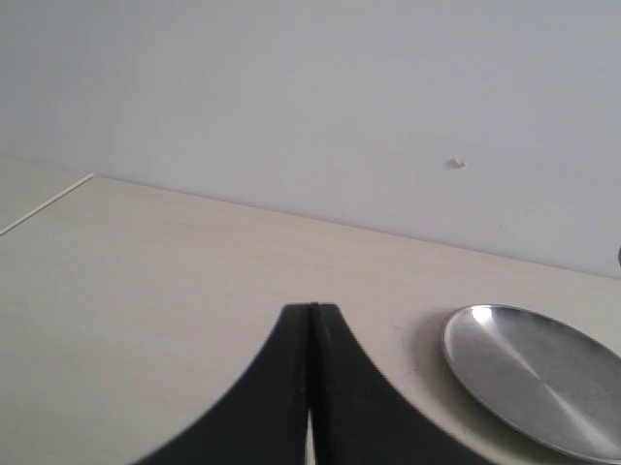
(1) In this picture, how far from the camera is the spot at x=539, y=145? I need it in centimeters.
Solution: 63.2 centimeters.
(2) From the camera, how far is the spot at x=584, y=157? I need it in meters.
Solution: That's 0.632 meters.
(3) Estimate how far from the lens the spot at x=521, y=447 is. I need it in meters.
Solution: I'd estimate 0.385 meters.
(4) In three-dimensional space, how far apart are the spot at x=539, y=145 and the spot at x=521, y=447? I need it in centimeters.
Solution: I'd say 39.2 centimeters.
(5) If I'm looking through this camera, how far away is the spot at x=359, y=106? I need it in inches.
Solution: I'd say 25.0 inches.
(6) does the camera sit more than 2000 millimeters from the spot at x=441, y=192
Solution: No
